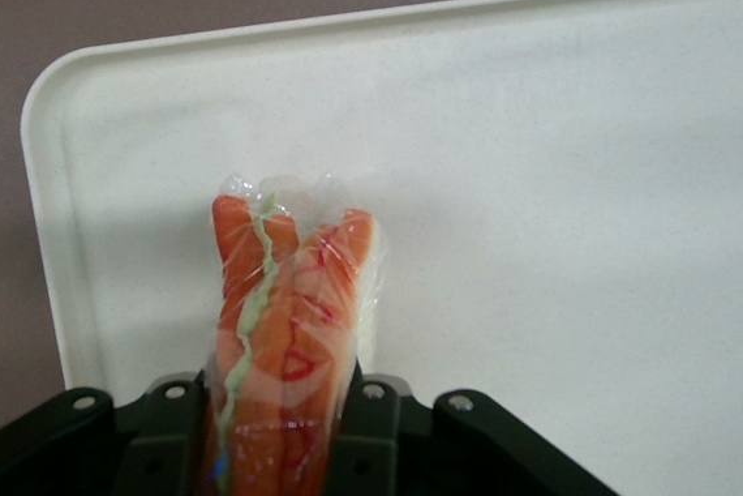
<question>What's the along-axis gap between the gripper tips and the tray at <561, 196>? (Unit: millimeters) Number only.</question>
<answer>61</answer>
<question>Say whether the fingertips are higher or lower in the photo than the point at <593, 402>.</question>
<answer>higher</answer>
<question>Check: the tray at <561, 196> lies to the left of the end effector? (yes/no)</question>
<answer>no</answer>
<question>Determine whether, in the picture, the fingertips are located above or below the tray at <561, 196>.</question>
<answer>below</answer>
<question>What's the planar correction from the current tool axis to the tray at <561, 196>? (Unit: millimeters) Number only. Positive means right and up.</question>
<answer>(113, 40)</answer>
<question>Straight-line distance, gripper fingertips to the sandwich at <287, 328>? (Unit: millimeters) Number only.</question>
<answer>50</answer>
